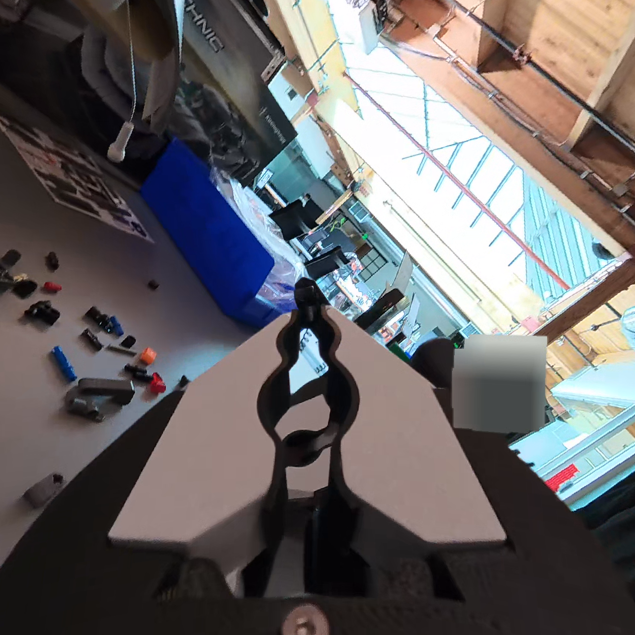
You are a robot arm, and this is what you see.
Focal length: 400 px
Distance of pixel [489, 63] from the lens? (in inches) Return JSON. Answer: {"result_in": 172.7}
Distance of pixel [560, 514] from the lens? (in inches) Return JSON. Answer: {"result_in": 2.6}
How far from pixel [489, 63] is pixel [153, 513]? (in inches) Return JSON. Answer: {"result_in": 209.1}
